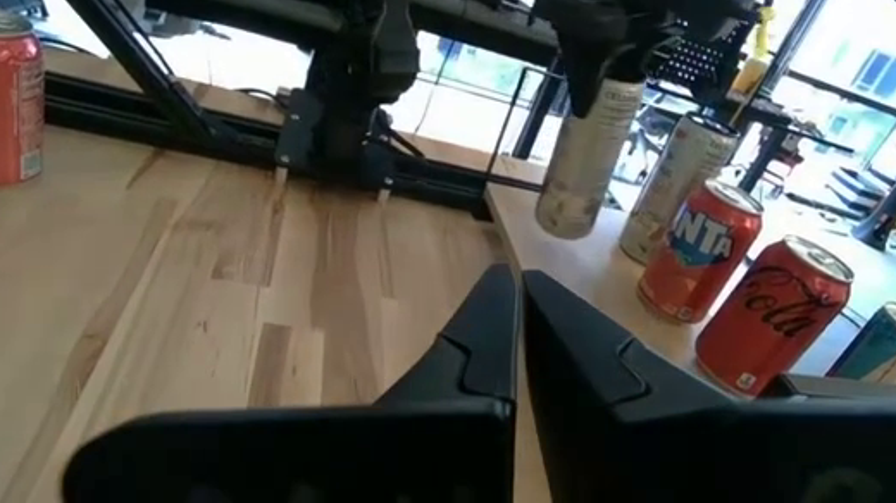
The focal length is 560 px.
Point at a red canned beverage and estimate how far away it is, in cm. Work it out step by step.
Position in the image: (717, 221)
Edges: (661, 313), (740, 190)
Span in pixels = sqrt((740 - 661)**2 + (313 - 190)**2) = 146 px
Physical span ~ 12.7 cm
Depth = focal length * physical span / span in pixels = 560 * 12.7 / 146 = 48.7 cm
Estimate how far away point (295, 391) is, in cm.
36.0
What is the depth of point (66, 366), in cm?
31.9
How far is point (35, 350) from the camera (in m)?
0.321
